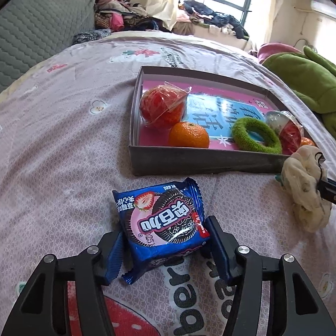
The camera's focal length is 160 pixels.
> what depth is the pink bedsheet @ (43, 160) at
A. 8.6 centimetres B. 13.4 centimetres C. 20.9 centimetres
B
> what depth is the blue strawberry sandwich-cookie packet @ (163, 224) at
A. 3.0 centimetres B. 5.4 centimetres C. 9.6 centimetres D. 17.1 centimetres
C
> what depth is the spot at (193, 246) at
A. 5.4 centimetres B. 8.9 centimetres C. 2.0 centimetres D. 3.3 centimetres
B
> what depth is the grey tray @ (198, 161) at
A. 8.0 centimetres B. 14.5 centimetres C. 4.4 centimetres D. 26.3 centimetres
B
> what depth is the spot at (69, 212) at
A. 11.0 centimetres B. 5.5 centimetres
A
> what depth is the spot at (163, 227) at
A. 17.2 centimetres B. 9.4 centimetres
B
